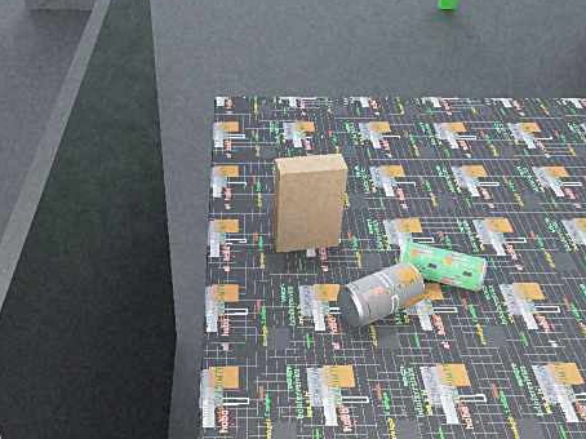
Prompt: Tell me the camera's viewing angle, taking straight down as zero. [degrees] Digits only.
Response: 50

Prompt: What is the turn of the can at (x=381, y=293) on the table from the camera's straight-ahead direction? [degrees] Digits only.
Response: 57

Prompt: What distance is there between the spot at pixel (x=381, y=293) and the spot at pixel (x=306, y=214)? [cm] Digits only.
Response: 19.0

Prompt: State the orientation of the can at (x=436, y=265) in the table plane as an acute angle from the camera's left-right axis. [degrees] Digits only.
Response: 17

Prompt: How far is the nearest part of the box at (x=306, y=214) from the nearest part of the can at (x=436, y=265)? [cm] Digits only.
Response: 10.5

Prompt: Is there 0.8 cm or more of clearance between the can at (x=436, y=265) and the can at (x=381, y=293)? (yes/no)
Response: yes

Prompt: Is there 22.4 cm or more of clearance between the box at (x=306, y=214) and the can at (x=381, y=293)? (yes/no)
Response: no

